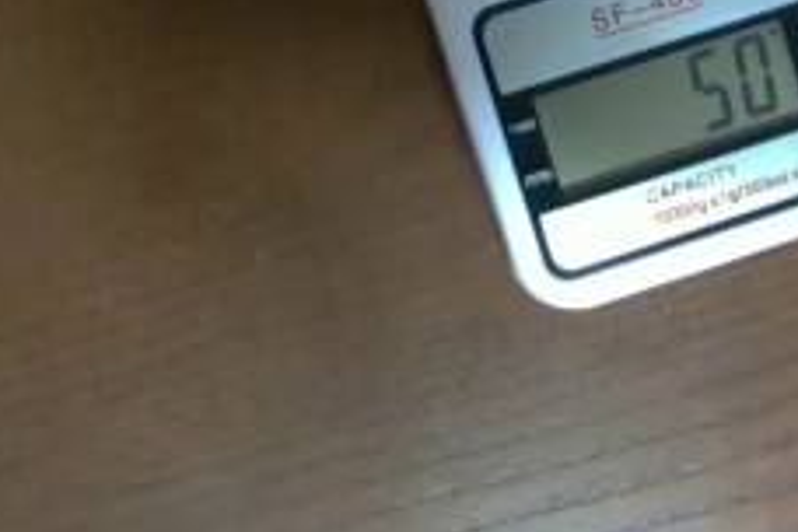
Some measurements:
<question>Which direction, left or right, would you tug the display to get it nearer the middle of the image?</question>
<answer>Left</answer>
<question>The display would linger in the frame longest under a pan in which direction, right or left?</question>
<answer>Right</answer>
